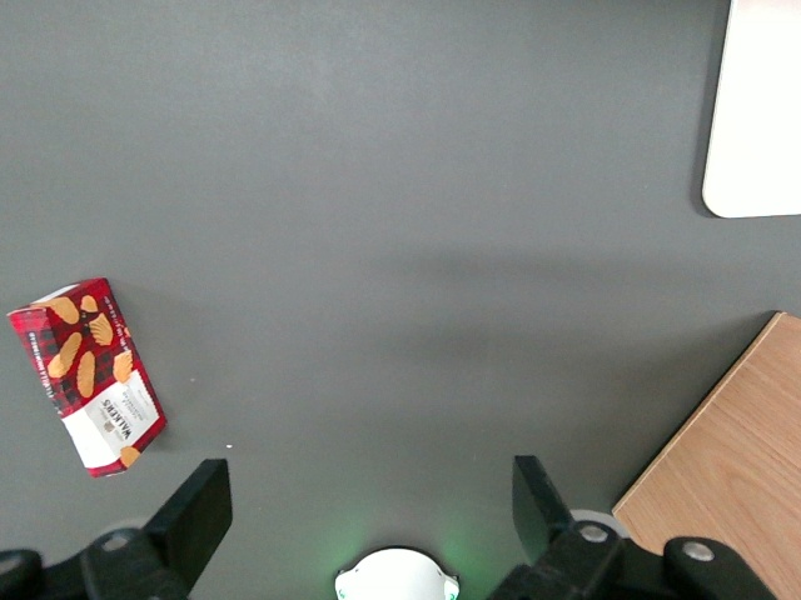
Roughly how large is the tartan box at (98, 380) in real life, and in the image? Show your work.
Real size ≈ 21.5 cm
Endpoints: (54, 293), (137, 458)
Size in the image = √((137 - 54)² + (458 - 293)²) = 185 px
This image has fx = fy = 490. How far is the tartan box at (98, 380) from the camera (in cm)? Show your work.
Distance from the camera = focal length × real size / size in the image = 490 × 21.5 / 185 = 56.9 cm
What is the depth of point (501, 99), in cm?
51.2
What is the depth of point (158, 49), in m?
0.50
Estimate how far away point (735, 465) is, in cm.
54.4
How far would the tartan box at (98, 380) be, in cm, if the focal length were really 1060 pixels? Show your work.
Distance from the camera = focal length × real size / size in the image = 1060 × 21.5 / 185 = 123.2 cm
